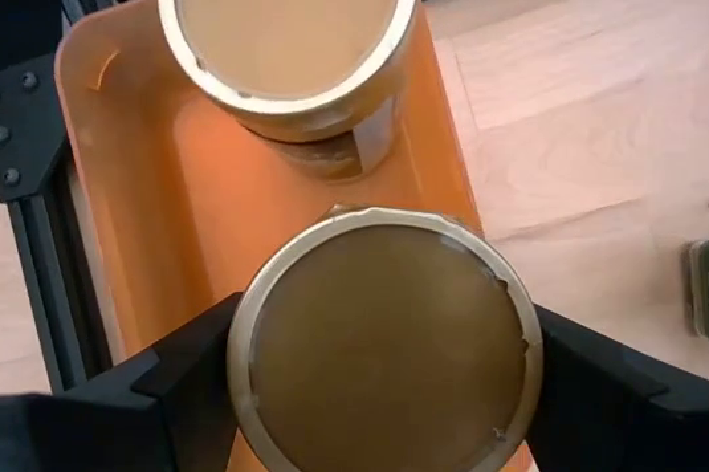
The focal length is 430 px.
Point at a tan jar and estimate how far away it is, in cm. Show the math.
Location: (384, 348)
Edge pixels: (228, 341), (542, 341)
Apparent size = 542 - 228 = 314 px
True size ≈ 6.0 cm
Depth = focal length * true size / apparent size = 430 * 6.0 / 314 = 8.2 cm
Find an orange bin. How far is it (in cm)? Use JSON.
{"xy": [200, 199], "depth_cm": 21.2}
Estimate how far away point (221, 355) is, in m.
0.08
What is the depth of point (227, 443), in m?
0.08
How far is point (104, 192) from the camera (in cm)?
15.7
